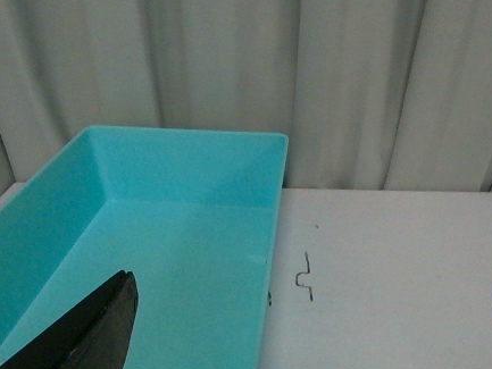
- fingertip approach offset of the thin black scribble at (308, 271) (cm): 28.1
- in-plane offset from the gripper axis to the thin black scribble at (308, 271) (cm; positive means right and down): [3.0, 24.9]
